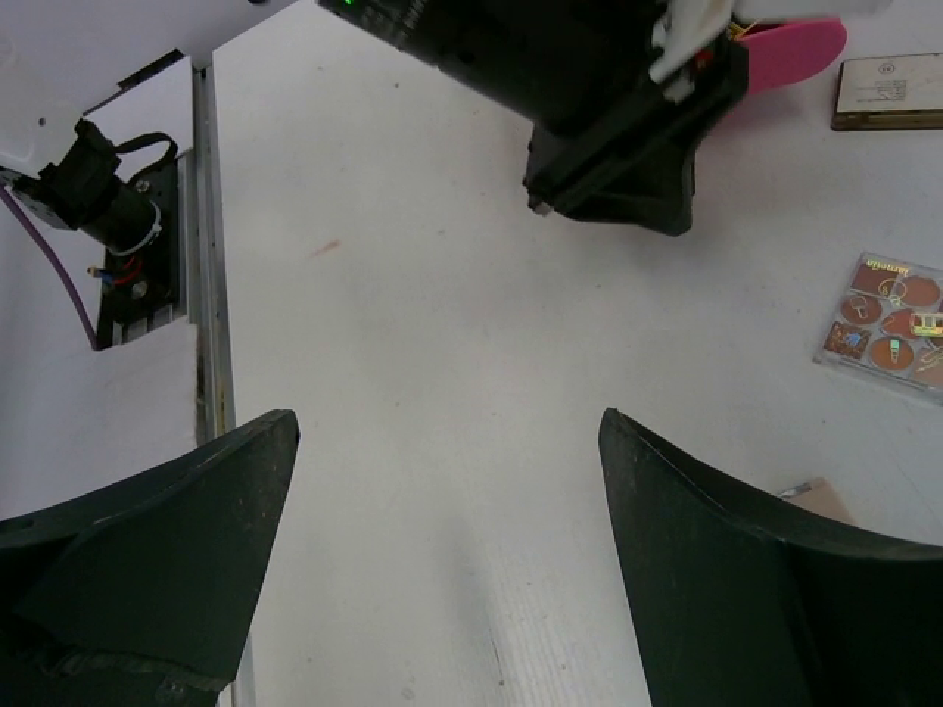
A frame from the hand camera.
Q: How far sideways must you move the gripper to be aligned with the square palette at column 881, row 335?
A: right by 228mm
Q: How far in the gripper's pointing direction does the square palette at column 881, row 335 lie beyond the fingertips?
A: 127mm
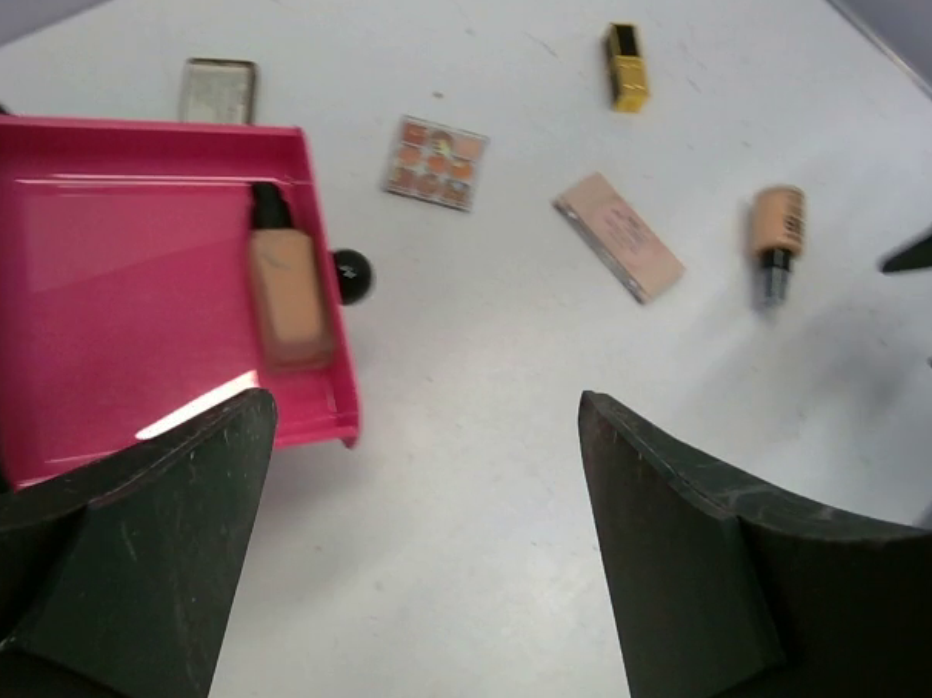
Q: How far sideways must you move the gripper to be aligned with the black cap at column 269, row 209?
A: left by 86mm
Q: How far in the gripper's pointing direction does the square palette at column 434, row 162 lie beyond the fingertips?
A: 321mm
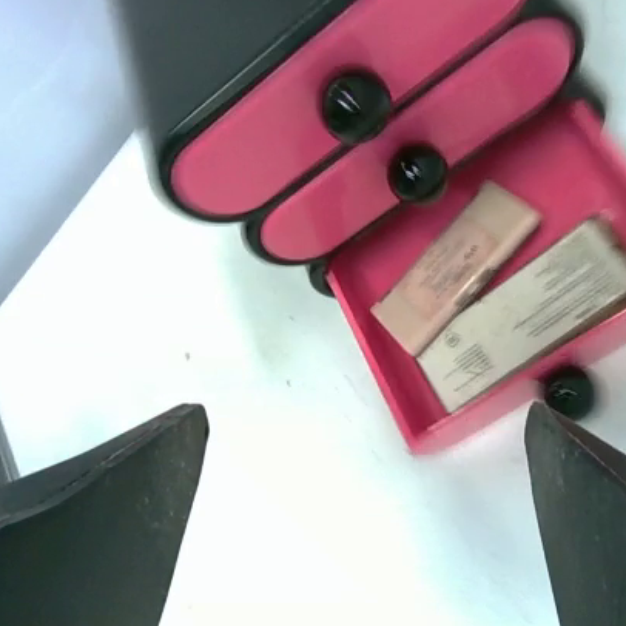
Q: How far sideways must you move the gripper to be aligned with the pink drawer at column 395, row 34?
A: right by 7mm
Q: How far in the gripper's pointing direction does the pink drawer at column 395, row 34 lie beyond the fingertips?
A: 179mm
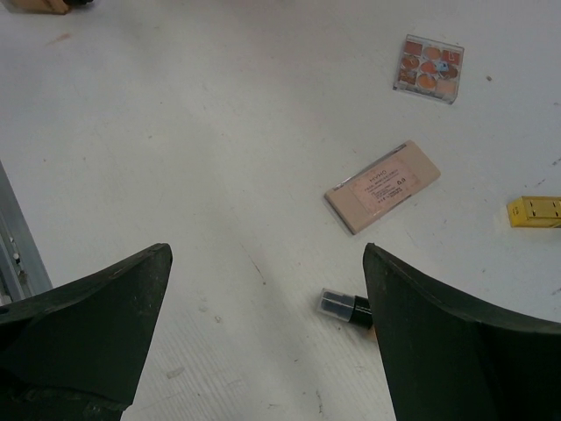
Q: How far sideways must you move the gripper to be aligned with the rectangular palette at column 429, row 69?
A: right by 166mm
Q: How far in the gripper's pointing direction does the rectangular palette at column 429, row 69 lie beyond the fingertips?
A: 275mm
